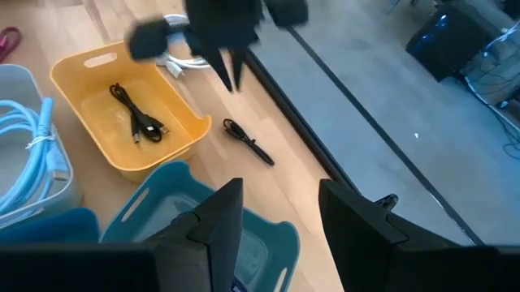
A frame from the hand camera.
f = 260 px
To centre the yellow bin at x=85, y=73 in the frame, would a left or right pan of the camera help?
left
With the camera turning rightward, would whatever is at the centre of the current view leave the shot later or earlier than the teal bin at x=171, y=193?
later
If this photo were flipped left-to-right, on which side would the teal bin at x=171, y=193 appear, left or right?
right
